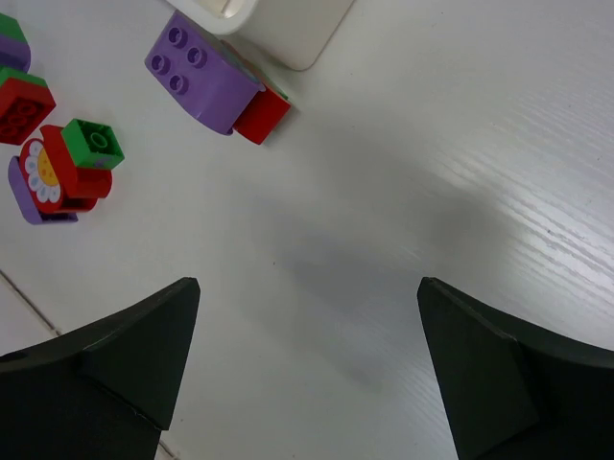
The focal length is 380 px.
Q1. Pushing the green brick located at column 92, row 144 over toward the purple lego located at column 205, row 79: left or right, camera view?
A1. right

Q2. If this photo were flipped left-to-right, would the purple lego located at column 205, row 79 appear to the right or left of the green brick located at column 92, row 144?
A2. left

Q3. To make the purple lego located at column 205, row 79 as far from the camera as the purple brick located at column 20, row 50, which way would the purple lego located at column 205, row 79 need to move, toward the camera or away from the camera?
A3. away from the camera

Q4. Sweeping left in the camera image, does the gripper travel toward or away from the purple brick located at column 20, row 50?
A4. toward

